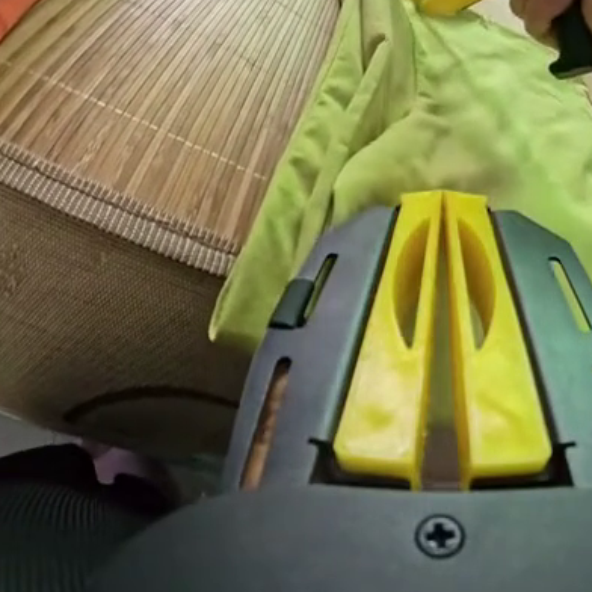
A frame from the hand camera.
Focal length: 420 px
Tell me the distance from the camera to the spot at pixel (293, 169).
21.3 cm
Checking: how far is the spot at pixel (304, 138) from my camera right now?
22.2 cm
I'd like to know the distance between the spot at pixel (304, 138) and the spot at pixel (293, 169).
2.4 cm
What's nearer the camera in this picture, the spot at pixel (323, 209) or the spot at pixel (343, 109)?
the spot at pixel (323, 209)
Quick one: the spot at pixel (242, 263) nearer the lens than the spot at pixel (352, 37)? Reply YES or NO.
YES
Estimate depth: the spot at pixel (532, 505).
5.0 cm
